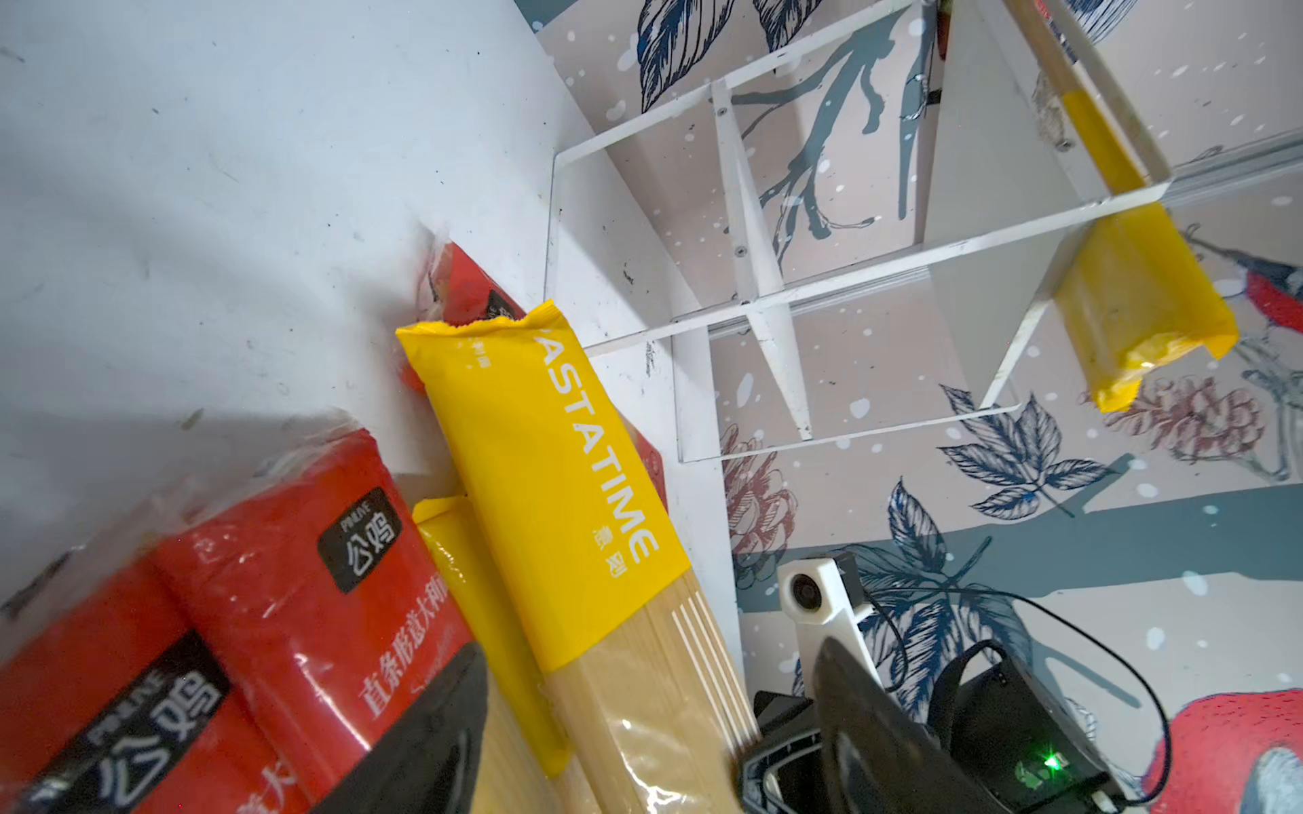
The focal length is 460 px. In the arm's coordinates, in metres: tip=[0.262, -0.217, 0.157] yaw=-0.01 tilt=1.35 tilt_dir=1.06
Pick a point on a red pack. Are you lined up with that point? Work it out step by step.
Red pack: at (305, 580)
Going straight down, the gripper lands at: (310, 677)
Offset right in the image ≈ -0.010 m
Offset up in the image ≈ 0.023 m
Image right, in the arm's axes = (cos(yaw), sin(yaw)) = (cos(-0.01), sin(-0.01)) = (1.000, -0.010)
Image up, in the arm's axes = (-sin(yaw), cos(yaw)) = (0.010, 1.000)
Move = offset right * image right + offset up * image up = -0.010 * (1.000, -0.010) + 0.023 * (0.010, 1.000) = (-0.010, 0.023) m
Goal = tip + move = (0.262, -0.217) + (-0.010, 0.023) = (0.252, -0.194) m
Length of the move = sqrt((-0.010)^2 + 0.023^2) = 0.025 m
Lined up (within 0.02 m)? 0.025 >= 0.02, so no
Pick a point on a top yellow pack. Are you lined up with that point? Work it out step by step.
Top yellow pack: at (581, 535)
Going straight down, the gripper lands at: (310, 677)
Offset right in the image ≈ 0.075 m
Offset up in the image ≈ 0.054 m
Image right, in the arm's axes = (cos(yaw), sin(yaw)) = (cos(-0.01), sin(-0.01)) = (1.000, -0.010)
Image up, in the arm's axes = (-sin(yaw), cos(yaw)) = (0.010, 1.000)
Move = offset right * image right + offset up * image up = 0.075 * (1.000, -0.010) + 0.054 * (0.010, 1.000) = (0.076, 0.053) m
Goal = tip + move = (0.262, -0.217) + (0.076, 0.053) = (0.338, -0.164) m
Length of the move = sqrt(0.076^2 + 0.053^2) = 0.093 m
Lined up (within 0.02 m)? 0.093 >= 0.02, so no
